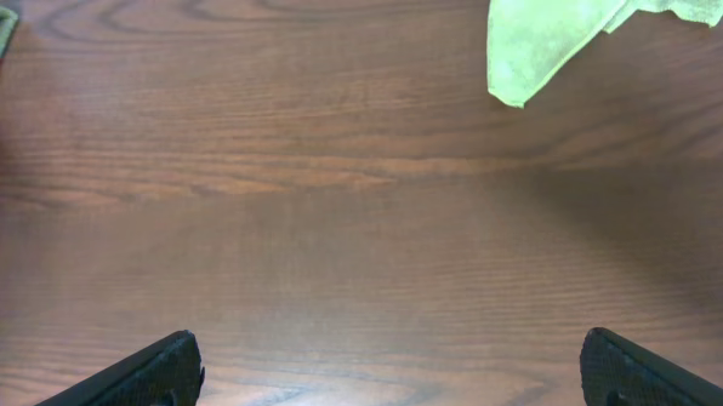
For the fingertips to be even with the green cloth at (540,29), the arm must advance 34.5 centimetres.
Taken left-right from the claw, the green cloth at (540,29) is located 14.7 centimetres to the right.
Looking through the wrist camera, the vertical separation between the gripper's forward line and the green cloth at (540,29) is 7.9 centimetres up.
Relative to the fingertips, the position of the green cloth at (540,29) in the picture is higher.
